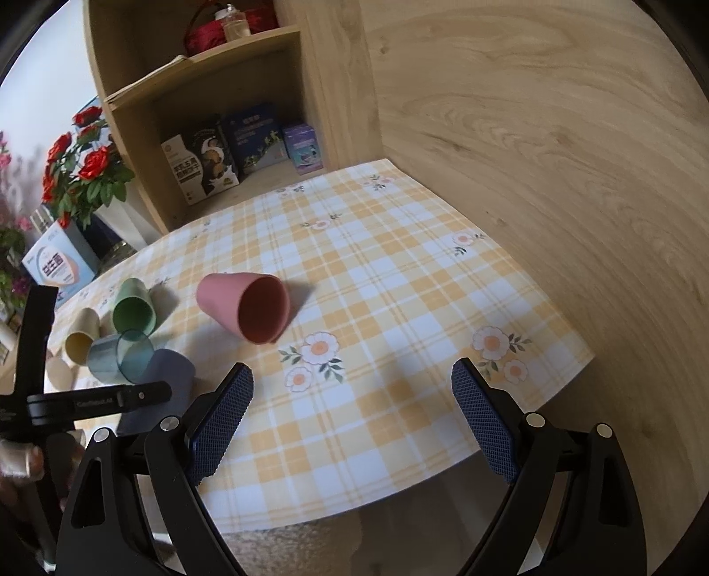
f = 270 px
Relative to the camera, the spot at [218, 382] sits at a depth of 255 mm.
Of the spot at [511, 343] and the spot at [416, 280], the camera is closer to the spot at [511, 343].
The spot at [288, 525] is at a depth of 154 mm.
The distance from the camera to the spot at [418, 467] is 176 mm.
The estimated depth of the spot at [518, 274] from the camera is 287 mm.
